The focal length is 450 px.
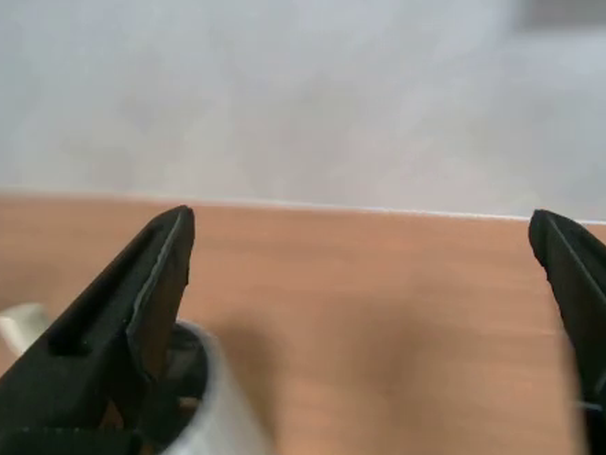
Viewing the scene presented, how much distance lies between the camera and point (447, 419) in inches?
20.26

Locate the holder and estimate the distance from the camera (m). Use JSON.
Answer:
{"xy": [217, 413], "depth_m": 0.348}

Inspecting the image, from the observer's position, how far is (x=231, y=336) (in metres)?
0.679

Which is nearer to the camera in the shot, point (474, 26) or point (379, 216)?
point (474, 26)

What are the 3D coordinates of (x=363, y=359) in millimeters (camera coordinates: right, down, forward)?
(83, 179, 603)

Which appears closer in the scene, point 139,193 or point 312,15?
point 312,15

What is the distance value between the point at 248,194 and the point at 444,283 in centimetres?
42.1

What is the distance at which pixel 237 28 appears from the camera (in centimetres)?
68.5

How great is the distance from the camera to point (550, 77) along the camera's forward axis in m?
0.588

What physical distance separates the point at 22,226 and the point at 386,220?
83.2cm

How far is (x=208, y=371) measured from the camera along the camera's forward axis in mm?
379

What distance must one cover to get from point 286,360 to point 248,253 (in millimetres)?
264

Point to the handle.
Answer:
(21, 323)

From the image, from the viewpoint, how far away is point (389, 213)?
0.814 meters

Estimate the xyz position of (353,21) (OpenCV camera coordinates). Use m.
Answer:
(0.072, -0.288, 0.625)

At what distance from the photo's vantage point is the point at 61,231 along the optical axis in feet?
3.331

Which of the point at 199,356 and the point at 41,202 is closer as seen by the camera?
the point at 199,356

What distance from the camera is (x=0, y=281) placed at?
35.68 inches

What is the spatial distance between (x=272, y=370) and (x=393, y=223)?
34.2cm
